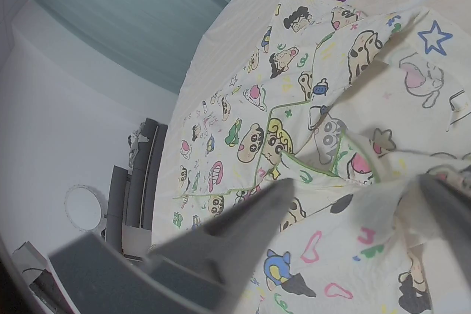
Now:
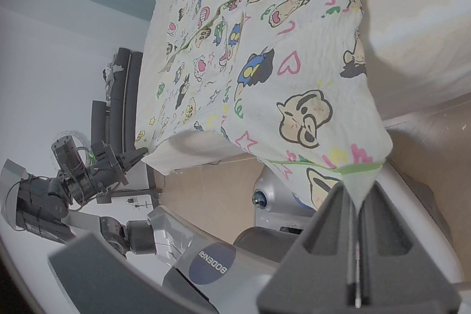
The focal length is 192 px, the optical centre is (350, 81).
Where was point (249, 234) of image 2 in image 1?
out of view
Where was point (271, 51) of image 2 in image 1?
moved
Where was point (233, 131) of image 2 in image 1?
moved
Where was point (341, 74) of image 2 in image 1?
moved
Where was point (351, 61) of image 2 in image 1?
moved
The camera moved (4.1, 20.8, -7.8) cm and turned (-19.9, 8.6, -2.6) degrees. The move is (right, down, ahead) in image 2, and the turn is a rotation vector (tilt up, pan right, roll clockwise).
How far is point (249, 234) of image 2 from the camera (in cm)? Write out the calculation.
In image 1: out of view, so can't triangulate
Estimated depth ≈ 27.3 cm
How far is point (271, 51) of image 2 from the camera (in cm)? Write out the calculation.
In image 1: it moved, so can't triangulate
Estimated depth ≈ 15.9 cm
